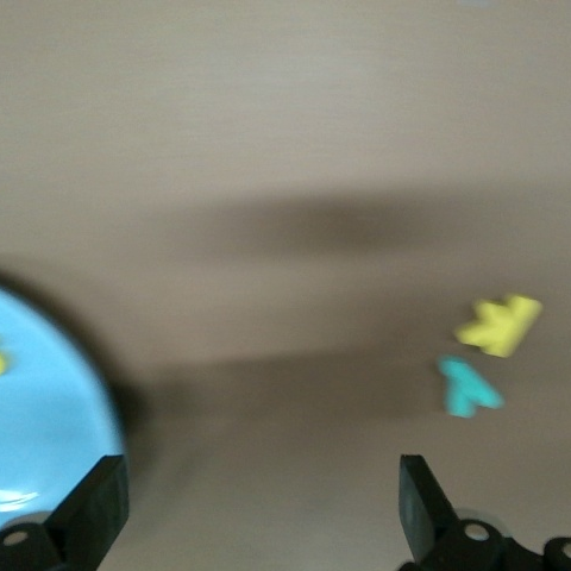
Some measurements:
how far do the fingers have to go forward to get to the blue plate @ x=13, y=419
83 millimeters.
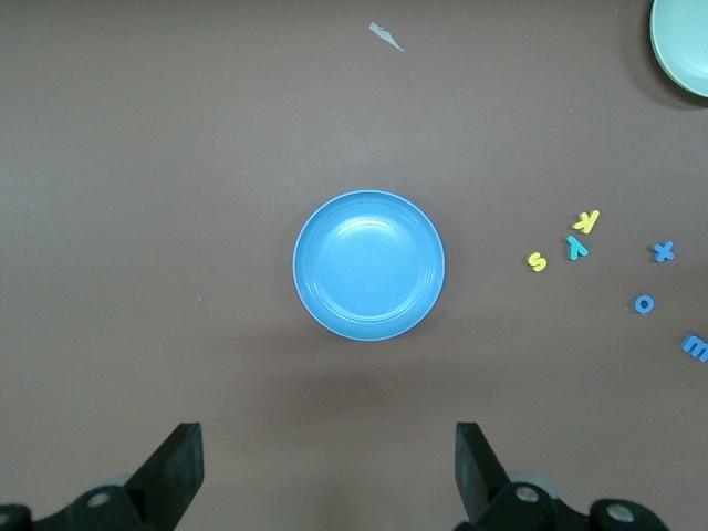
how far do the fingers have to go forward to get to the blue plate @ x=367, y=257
410 millimeters.
